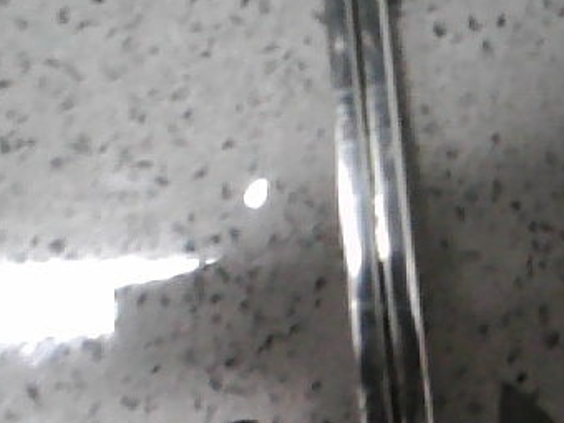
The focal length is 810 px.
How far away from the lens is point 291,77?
0.133 m

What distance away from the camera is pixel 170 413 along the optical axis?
0.473ft

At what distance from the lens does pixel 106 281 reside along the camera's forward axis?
14.2 cm

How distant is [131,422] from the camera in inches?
5.71

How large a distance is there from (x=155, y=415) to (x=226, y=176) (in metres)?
0.044

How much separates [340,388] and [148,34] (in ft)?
0.218

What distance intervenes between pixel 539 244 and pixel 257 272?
0.048 meters

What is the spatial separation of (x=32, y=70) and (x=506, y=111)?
0.250ft

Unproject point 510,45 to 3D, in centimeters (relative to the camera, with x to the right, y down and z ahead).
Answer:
(3.6, -2.6, 12.8)

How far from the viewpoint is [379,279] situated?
0.446 ft

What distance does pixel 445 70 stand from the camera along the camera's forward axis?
0.427ft

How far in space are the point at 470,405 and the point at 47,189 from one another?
8.0 cm

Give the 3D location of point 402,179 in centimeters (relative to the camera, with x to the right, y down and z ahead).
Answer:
(2.0, -0.5, 13.3)

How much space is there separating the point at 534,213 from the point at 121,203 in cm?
6.8

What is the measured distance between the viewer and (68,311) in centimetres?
14.3

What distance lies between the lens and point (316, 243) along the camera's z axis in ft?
0.449

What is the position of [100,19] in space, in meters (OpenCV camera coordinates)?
(-0.028, -0.030, 0.135)

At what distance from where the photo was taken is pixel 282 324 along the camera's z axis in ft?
0.457
